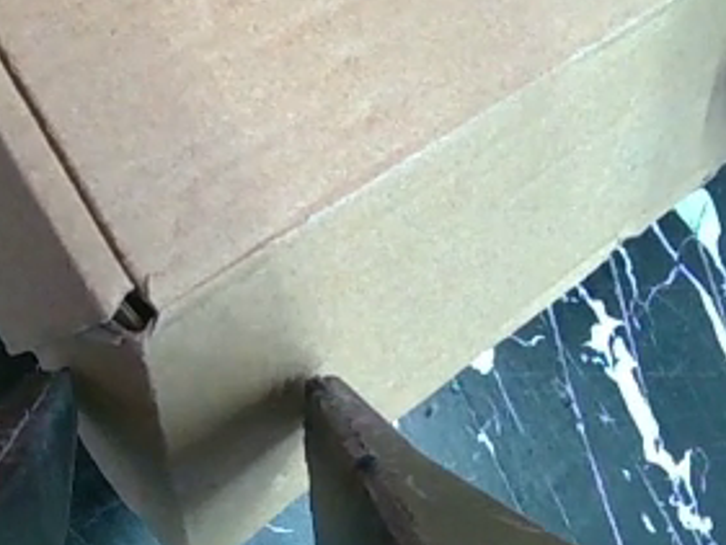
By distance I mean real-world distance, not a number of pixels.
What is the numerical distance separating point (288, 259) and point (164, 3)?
3.8 cm

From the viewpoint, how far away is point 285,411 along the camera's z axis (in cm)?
15.2

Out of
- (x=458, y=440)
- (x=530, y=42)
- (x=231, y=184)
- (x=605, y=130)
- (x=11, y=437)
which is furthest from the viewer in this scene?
(x=458, y=440)

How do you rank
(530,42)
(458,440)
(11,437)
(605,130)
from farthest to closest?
1. (458,440)
2. (605,130)
3. (530,42)
4. (11,437)

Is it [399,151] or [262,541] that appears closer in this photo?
[399,151]

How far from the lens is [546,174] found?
0.18 meters

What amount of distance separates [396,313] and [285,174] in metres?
0.04

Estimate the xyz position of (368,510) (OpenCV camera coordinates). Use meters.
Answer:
(0.000, 0.024, 0.104)

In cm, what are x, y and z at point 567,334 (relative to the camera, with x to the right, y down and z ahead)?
(4.4, 1.4, 23.1)

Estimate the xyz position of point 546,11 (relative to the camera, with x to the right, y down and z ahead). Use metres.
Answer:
(0.029, -0.042, 0.168)

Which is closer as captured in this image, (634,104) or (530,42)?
(530,42)

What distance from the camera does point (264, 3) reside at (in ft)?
0.46

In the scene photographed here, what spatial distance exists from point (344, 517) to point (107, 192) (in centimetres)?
4.9

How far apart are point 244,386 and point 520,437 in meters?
0.09

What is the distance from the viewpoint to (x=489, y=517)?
3.76 inches

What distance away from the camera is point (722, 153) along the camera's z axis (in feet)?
0.76

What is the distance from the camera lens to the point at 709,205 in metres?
0.27

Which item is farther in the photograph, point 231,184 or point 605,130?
point 605,130

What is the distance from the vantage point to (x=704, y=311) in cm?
25.8

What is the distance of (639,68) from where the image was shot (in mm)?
187

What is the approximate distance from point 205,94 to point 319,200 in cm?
2.1

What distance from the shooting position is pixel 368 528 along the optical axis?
104 mm

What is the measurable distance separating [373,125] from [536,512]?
10.7 centimetres
